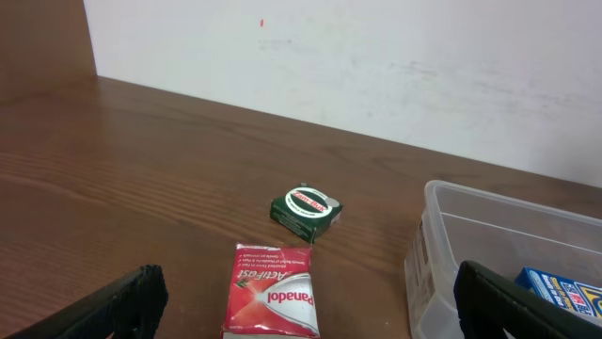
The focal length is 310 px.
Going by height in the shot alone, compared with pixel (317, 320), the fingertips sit higher.
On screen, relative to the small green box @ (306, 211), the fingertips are lower.
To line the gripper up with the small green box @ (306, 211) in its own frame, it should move 0.3 centimeters right and 12.0 centimeters down.
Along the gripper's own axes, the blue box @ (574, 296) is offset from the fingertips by 25.9 centimeters right, 16.3 centimeters down and 13.7 centimeters forward.
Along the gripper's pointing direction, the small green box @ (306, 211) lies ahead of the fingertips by 21.7 centimeters.
